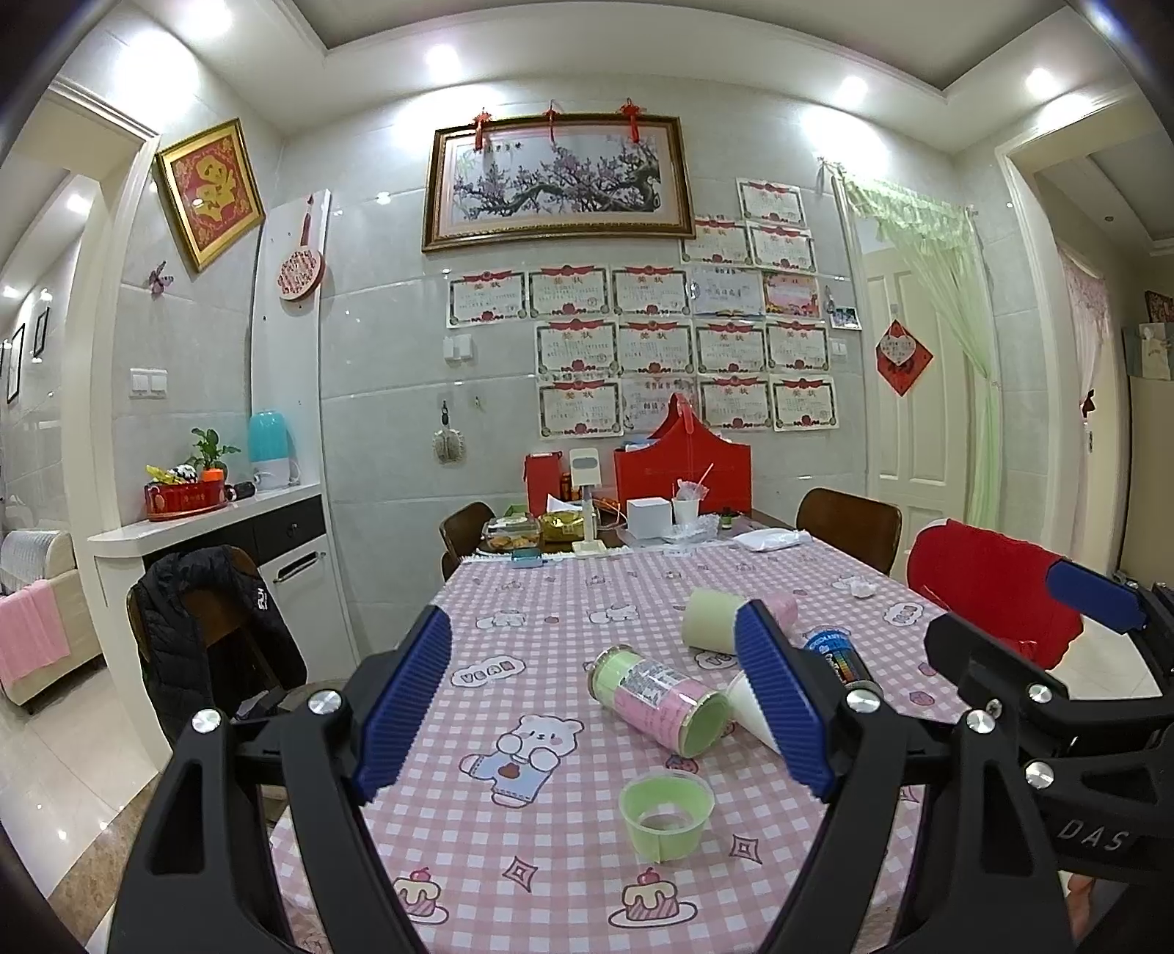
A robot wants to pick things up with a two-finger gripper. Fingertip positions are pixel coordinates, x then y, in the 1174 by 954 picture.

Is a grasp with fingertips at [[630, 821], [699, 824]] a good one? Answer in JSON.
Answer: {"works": false, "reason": "too_narrow"}

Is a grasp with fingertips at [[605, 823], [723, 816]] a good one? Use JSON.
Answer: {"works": true}

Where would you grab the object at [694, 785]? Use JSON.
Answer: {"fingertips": [[605, 820], [725, 823]]}

